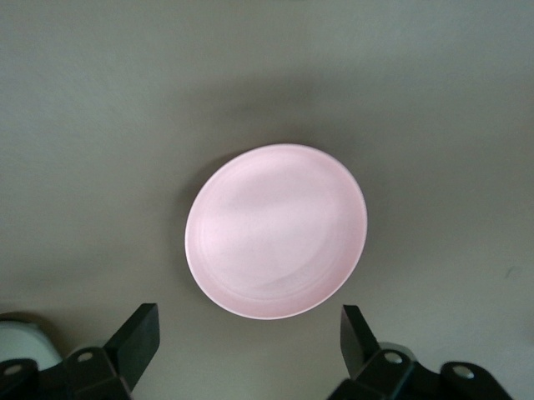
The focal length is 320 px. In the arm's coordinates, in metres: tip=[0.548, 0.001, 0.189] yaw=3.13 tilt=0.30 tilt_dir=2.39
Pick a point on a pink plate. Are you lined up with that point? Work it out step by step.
Pink plate: pixel (277, 228)
Going straight down, the gripper lands at: (219, 214)
Offset right in the image ≈ 0.063 m
Offset up in the image ≈ -0.025 m
Image right, in the arm's axes = (cos(yaw), sin(yaw)) = (cos(3.13), sin(3.13)) = (-1.000, 0.012)
Image up, in the arm's axes = (-sin(yaw), cos(yaw)) = (-0.012, -1.000)
Move = offset right × image right + offset up × image up = 0.063 × (-1.000, 0.012) + (-0.025) × (-0.012, -1.000) = (-0.063, 0.026) m
Goal = tip + move = (0.548, 0.001) + (-0.063, 0.026) = (0.485, 0.027) m
Distance to move = √((-0.063)² + 0.026²) = 0.068 m
Lined up (within 0.02 m)? 0.068 ≥ 0.02, so no
